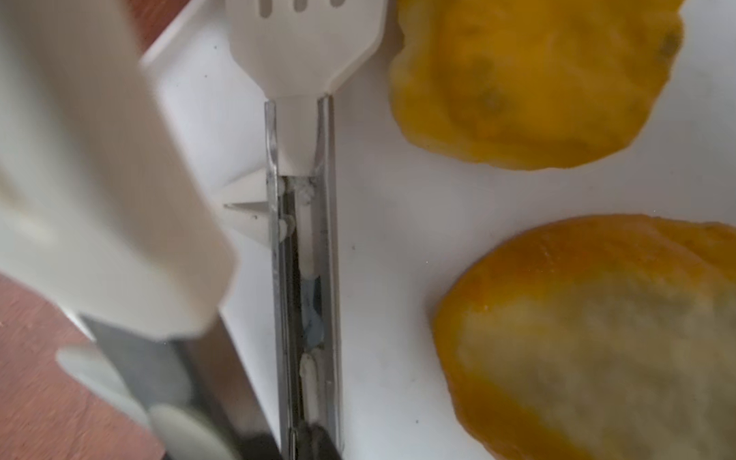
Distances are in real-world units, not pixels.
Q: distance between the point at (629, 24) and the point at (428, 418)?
12.1 cm
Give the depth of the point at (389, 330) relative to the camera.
16.0 cm
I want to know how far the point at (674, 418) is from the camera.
12.8 cm
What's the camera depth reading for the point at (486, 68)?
11.1 cm
